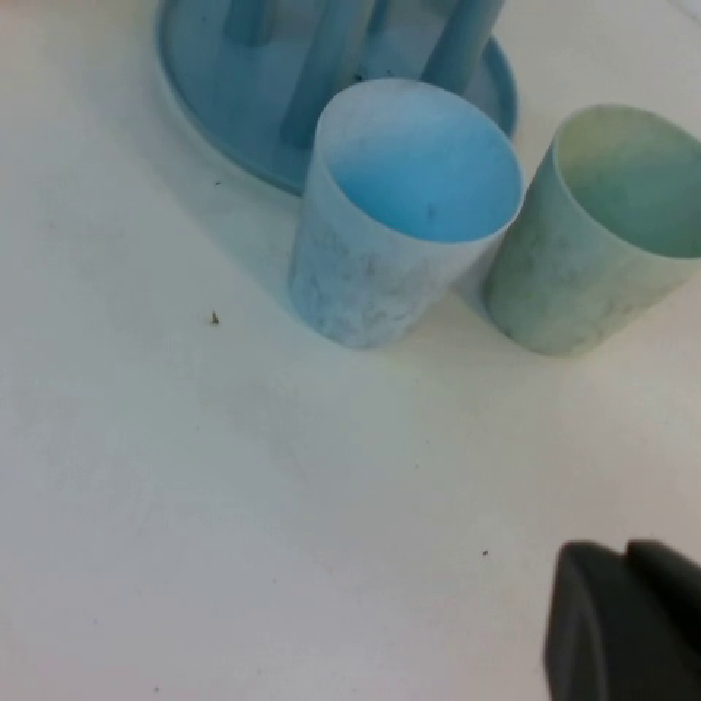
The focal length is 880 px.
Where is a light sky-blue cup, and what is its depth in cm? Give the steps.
Location: (412, 190)
Endpoints: (384, 344), (435, 87)
Apparent size = √((435 - 384)² + (344 - 87)²) = 262 px
Real size ≈ 10.2 cm
Distance = focal length × real size / apparent size = 880 × 10.2 / 262 = 34.3 cm
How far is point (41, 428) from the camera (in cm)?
32.6
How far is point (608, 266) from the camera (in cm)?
32.7
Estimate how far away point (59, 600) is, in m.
0.297
